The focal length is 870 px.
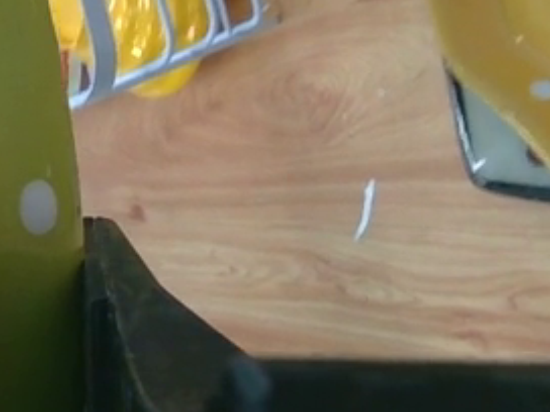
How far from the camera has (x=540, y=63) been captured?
27.3cm

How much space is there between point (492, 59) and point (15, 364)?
0.675 ft

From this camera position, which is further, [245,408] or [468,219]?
[468,219]

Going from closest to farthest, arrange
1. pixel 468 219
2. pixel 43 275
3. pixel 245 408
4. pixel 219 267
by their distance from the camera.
pixel 245 408
pixel 43 275
pixel 468 219
pixel 219 267

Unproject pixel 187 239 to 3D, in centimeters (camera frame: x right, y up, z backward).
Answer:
(-5.4, -2.0, -53.0)

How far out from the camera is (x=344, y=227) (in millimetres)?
418

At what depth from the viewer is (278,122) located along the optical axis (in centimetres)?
43.6

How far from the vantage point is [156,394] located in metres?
0.07

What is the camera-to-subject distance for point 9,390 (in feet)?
0.35

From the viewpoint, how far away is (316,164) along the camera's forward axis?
1.389 ft

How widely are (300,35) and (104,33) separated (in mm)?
115

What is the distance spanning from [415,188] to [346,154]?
3.9 cm

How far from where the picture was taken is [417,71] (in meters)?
0.36

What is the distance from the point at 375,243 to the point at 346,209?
20 millimetres

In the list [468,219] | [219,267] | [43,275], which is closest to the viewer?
[43,275]

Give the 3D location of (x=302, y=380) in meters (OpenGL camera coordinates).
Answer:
(0.001, -0.007, -0.036)

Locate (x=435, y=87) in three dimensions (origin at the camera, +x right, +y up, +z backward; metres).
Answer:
(0.059, 0.046, -0.357)

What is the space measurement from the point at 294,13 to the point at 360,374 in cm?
38.2

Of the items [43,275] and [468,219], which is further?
[468,219]

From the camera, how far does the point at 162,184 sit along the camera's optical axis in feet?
1.76

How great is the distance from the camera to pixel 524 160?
0.31 m
